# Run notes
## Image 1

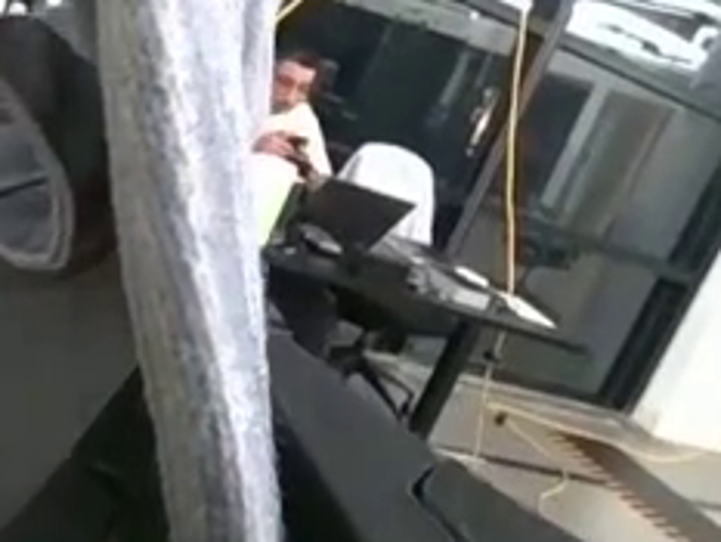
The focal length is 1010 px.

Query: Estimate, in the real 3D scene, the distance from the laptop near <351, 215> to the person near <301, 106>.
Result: 0.86 m
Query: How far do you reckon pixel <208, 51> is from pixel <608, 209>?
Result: 5.55 m
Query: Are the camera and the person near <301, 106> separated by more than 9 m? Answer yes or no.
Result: no
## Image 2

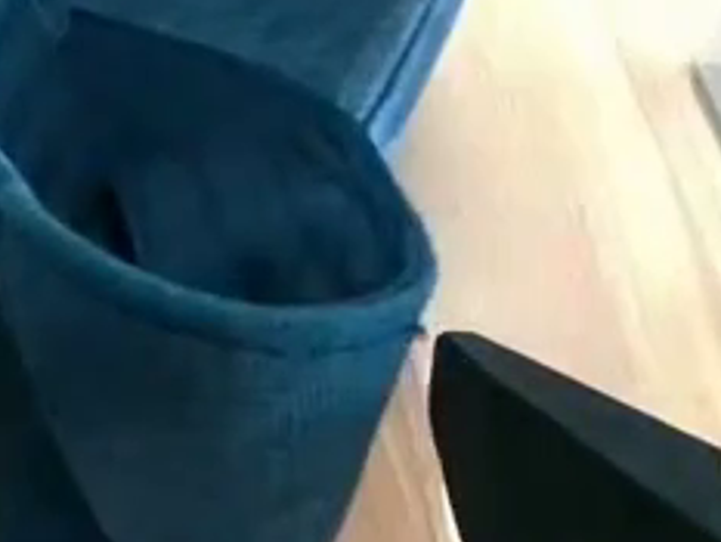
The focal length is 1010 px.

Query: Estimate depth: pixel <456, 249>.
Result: 0.20 m
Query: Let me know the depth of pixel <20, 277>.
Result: 0.09 m
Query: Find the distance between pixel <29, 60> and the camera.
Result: 0.14 m
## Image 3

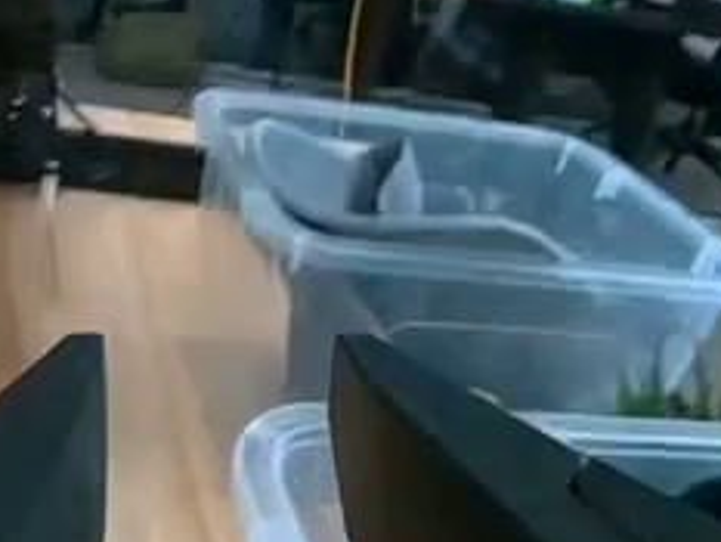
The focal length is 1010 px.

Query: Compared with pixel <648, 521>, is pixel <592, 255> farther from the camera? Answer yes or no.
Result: yes
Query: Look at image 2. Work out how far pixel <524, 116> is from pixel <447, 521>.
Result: 0.10 m
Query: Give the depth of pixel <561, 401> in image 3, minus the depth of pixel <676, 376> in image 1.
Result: -5.26 m
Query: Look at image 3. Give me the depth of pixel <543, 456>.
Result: 0.08 m
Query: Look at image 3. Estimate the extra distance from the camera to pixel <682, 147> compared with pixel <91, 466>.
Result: 3.91 m
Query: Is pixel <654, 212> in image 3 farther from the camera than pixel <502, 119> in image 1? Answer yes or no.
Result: no
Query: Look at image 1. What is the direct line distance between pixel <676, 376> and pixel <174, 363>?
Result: 5.96 m
